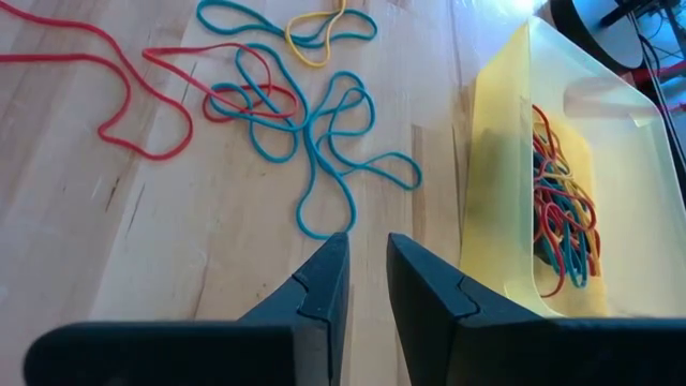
1. Please report the distance between the lens and point 596,30. Round it. Tell me briefly.
18 in or so.
2. Tell me whether point 251,100 is closer to the camera than point 165,277. (yes/no)
No.
3. Please report the distance between the lens and point 642,278. Round it. Answer in a sentence.
The camera is 12 in from point 642,278.
